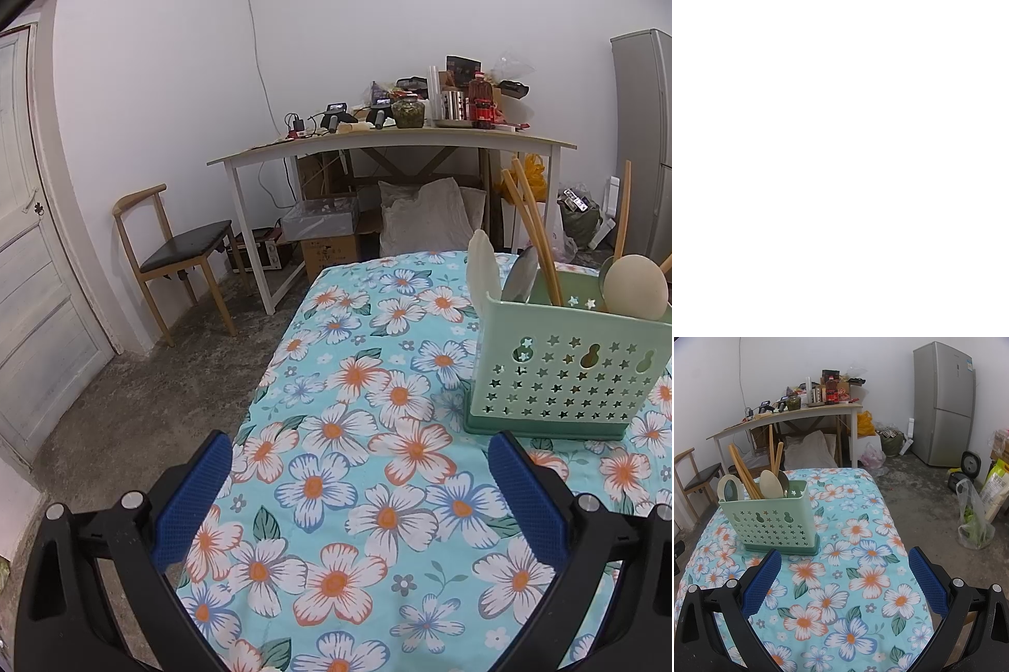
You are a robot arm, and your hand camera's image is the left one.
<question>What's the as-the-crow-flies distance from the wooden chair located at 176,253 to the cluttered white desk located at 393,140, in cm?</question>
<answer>89.1 centimetres</answer>
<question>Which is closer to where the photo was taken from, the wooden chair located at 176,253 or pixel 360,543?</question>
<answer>pixel 360,543</answer>
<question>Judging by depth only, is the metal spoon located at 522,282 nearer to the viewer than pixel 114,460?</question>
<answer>yes</answer>
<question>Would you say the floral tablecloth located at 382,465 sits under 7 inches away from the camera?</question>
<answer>no</answer>
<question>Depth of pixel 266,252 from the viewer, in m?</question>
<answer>1.703 metres</answer>
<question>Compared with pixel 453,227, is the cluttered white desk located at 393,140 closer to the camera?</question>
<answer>yes</answer>
